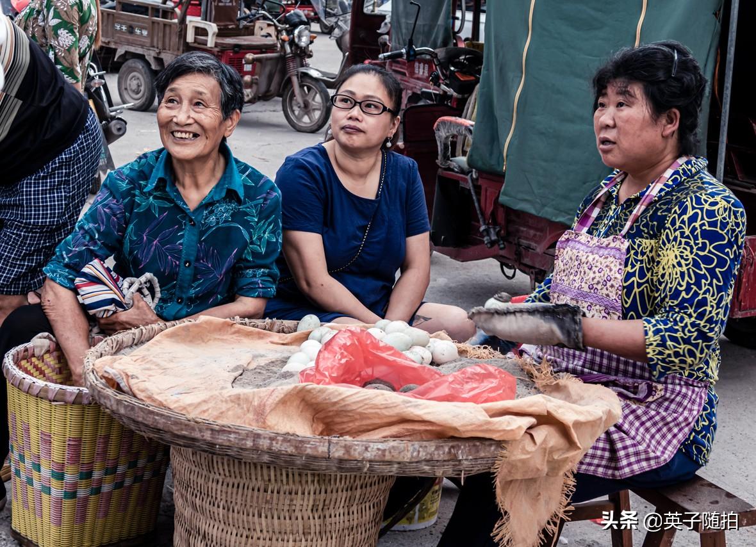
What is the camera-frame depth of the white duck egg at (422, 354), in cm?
235.0
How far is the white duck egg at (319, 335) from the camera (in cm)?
245.7
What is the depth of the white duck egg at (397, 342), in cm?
238.1
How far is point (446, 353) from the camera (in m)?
2.40
